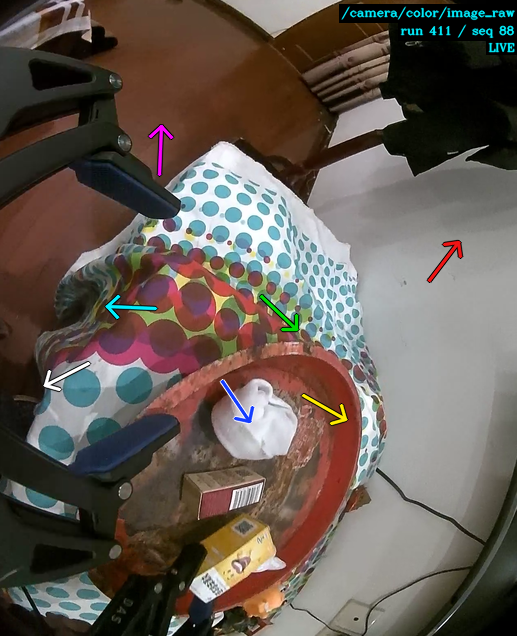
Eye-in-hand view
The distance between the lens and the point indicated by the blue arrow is 15.1 cm.
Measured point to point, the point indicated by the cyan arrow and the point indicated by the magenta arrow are 94.1 cm apart.
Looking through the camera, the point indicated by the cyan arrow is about 21.6 cm away.
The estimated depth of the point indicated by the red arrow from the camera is 48.4 cm.
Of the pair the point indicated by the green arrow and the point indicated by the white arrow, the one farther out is the point indicated by the green arrow.
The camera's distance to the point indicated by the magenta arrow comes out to 73.1 cm.
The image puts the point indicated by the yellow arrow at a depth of 27.9 cm.
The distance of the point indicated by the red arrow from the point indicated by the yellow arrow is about 56.9 cm.
